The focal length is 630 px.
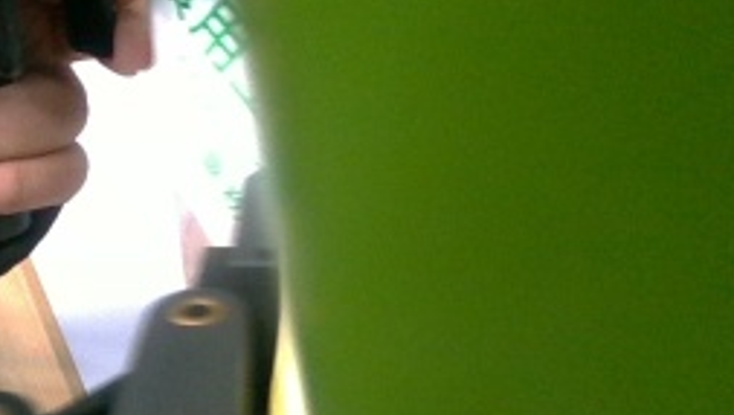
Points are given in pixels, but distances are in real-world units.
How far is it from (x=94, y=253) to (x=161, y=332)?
13.15 inches

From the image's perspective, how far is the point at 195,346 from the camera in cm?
7.0

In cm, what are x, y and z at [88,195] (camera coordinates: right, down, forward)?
(-19.0, -0.8, 41.0)

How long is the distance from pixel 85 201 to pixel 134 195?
0.111ft

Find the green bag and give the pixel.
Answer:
[578, 190]

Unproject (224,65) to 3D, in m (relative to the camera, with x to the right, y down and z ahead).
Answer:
(-0.024, -0.024, 0.103)

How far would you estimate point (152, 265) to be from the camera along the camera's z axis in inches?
14.33

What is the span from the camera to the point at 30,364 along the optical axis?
338 mm

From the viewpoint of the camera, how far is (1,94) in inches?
5.68

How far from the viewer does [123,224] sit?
38.9cm

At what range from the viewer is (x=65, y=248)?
1.231 feet

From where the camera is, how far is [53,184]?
0.16m

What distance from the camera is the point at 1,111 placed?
0.14 meters
